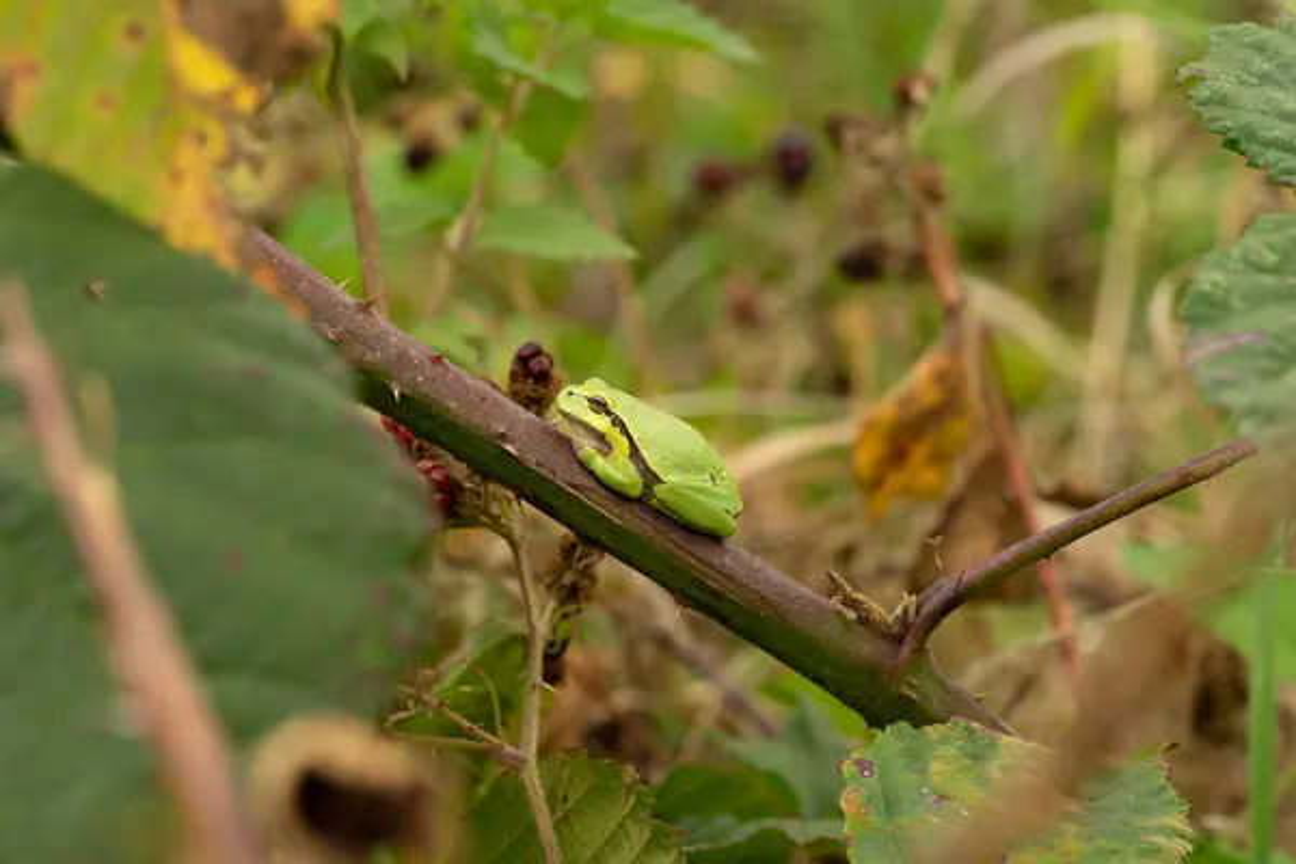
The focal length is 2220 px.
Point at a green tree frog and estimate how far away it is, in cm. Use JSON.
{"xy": [649, 456], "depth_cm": 40.4}
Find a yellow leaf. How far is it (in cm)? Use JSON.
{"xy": [919, 428], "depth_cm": 63.1}
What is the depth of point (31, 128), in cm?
30.8
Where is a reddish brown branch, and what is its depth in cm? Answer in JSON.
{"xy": [988, 398], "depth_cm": 60.2}
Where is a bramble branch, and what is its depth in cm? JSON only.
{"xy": [621, 519], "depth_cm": 37.2}
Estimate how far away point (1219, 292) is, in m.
0.34
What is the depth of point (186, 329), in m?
0.29
